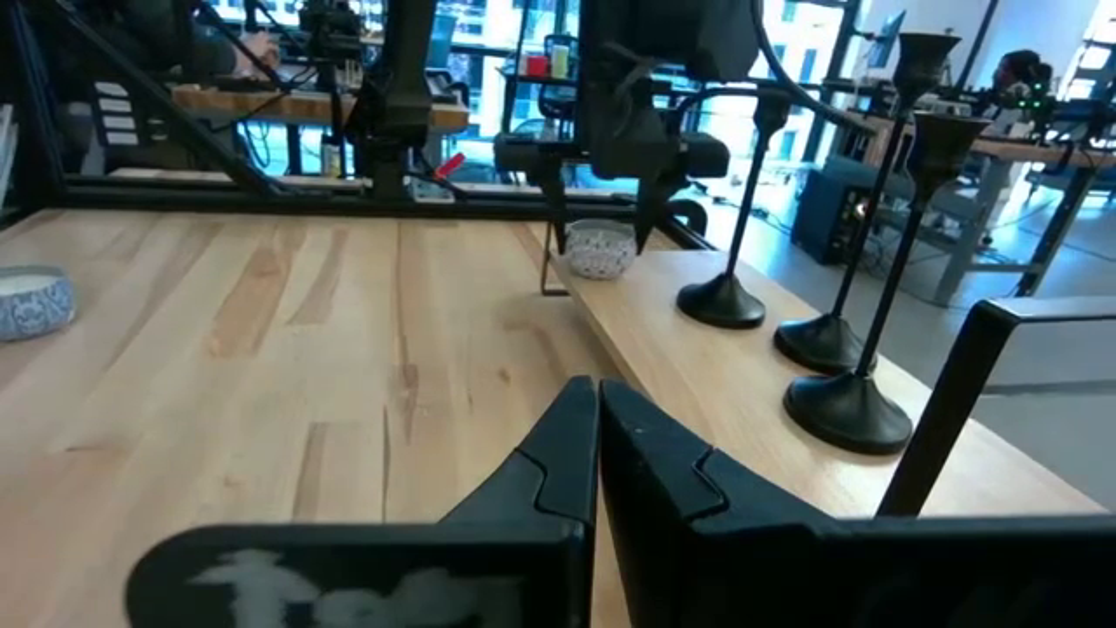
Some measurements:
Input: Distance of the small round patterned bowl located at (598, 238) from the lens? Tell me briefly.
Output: The small round patterned bowl located at (598, 238) sits 0.467 m from the camera.
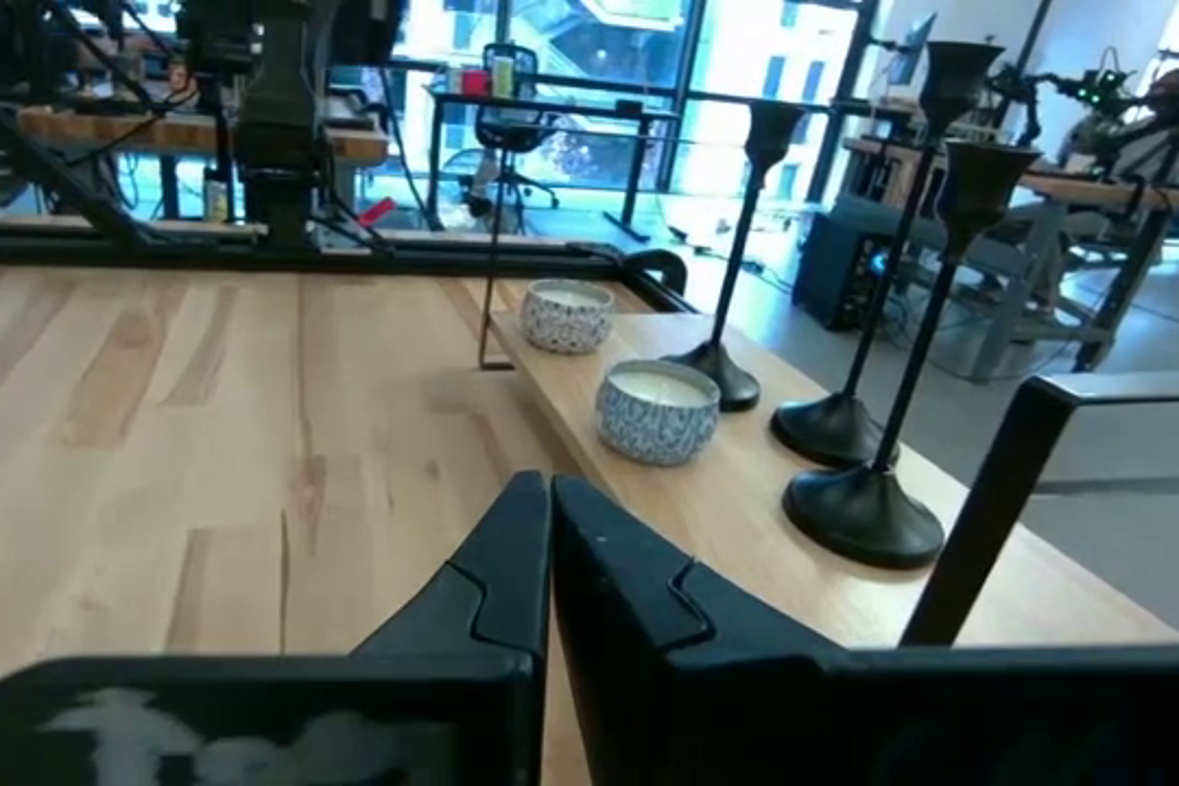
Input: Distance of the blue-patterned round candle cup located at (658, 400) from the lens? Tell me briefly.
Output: The blue-patterned round candle cup located at (658, 400) sits 0.367 m from the camera.
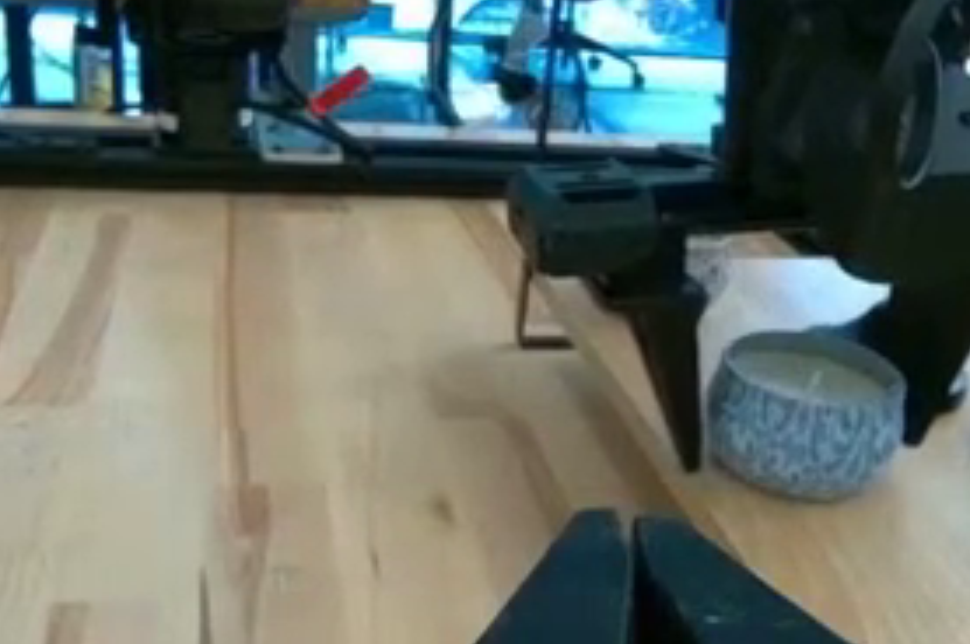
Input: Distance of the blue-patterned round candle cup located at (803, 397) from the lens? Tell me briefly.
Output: The blue-patterned round candle cup located at (803, 397) sits 0.337 m from the camera.
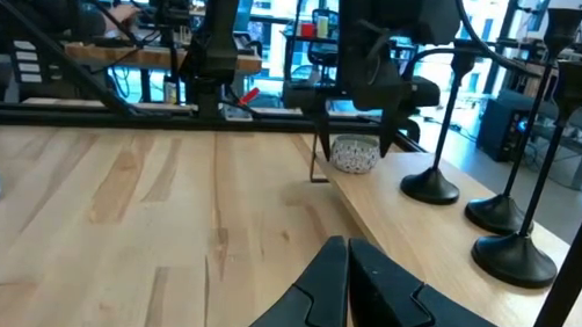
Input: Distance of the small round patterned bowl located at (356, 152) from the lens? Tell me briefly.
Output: The small round patterned bowl located at (356, 152) sits 0.462 m from the camera.
